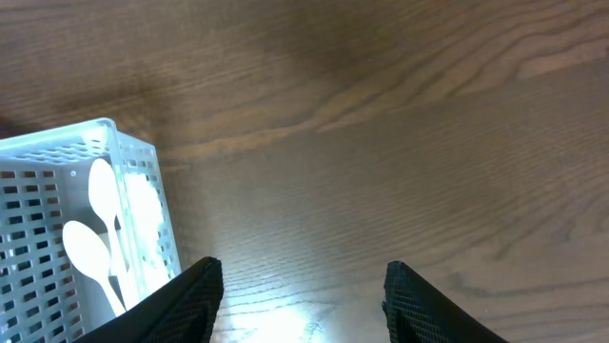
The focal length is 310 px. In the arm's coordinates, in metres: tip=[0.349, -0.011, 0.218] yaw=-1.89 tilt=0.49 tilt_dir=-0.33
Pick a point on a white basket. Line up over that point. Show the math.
White basket: at (55, 306)
Spot straight below the gripper: (300, 217)
Offset right in the image ≈ -0.230 m
Offset up in the image ≈ -0.082 m
Image right, in the arm's axes = (cos(yaw), sin(yaw)) = (cos(-1.89), sin(-1.89)) = (-0.314, -0.949)
Image up, in the arm's axes = (-sin(yaw), cos(yaw)) = (0.949, -0.314)
Move = offset right · image right + offset up · image up = -0.230 · (-0.314, -0.949) + (-0.082) · (0.949, -0.314) = (-0.006, 0.244) m
Goal = tip + move = (0.349, -0.011) + (-0.006, 0.244) = (0.343, 0.233) m
Distance to move = √((-0.006)² + 0.244²) = 0.244 m
Lined up already (within 0.02 m)? 0.244 ≥ 0.02, so no
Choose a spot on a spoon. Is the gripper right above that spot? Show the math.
Spoon: at (86, 248)
Spot straight below the gripper: (300, 217)
Offset right in the image ≈ -0.213 m
Offset up in the image ≈ -0.030 m
Image right, in the arm's axes = (cos(yaw), sin(yaw)) = (cos(-1.89), sin(-1.89)) = (-0.314, -0.949)
Image up, in the arm's axes = (-sin(yaw), cos(yaw)) = (0.949, -0.314)
Move = offset right · image right + offset up · image up = -0.213 · (-0.314, -0.949) + (-0.030) · (0.949, -0.314) = (0.038, 0.212) m
Goal = tip + move = (0.349, -0.011) + (0.038, 0.212) = (0.387, 0.201) m
Distance to move = √(0.038² + 0.212²) = 0.215 m
Lined up (within 0.02 m)? 0.215 ≥ 0.02, so no
